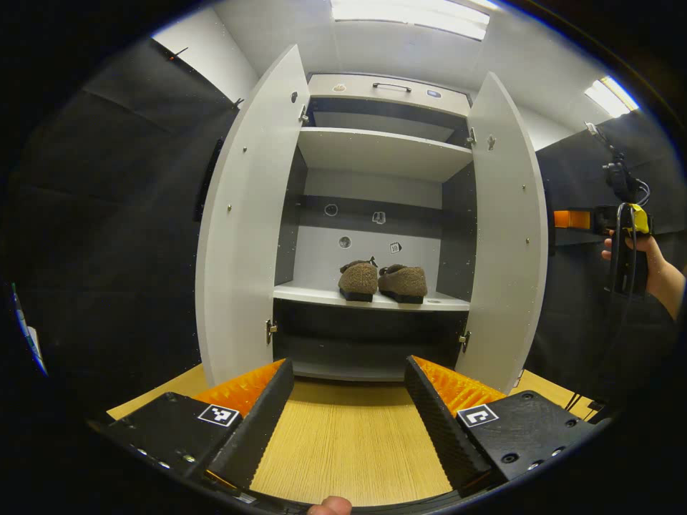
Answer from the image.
[request] Check whether the distance from the camera to point (x=469, y=151) exceeds 0.3 m. Return a boolean.
[reply] True
[request] What's the z-distance of point (x=447, y=303) from the camera? Report lengths in m.
[reply] 0.503
[request] What's the range from the camera to point (x=189, y=383)? Report lengths in m.
[reply] 0.490
[request] How far does the camera sit from the shoe cabinet at (x=387, y=93)? Report lengths in m.
[reply] 0.527
[request] Distance of point (x=278, y=209) from the lens? Report lengths in m.
[reply] 0.501
